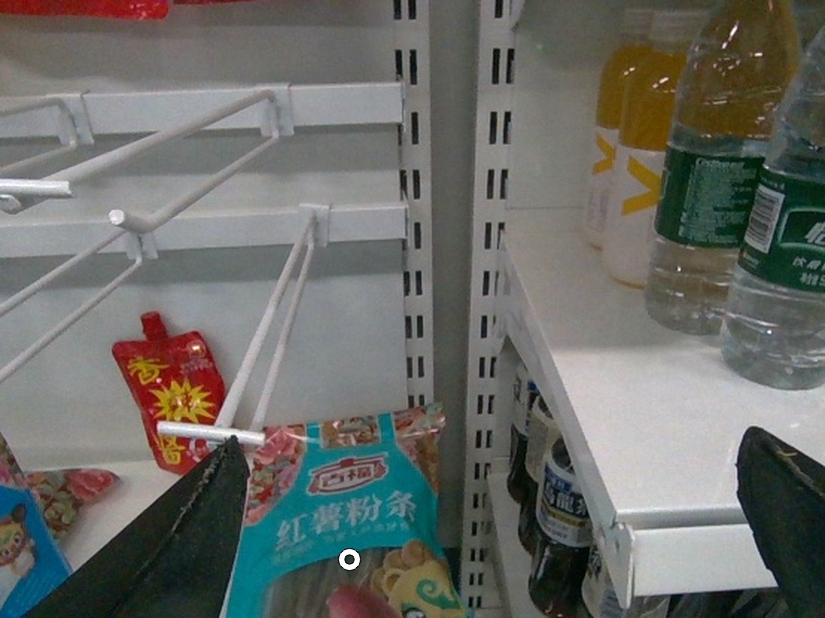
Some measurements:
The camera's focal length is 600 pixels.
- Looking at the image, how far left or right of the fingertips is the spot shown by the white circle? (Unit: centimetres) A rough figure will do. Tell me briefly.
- Estimate: 8 centimetres to the left.
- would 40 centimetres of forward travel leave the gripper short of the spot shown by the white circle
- no
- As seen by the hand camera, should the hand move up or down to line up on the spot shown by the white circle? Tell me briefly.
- In the picture, down.
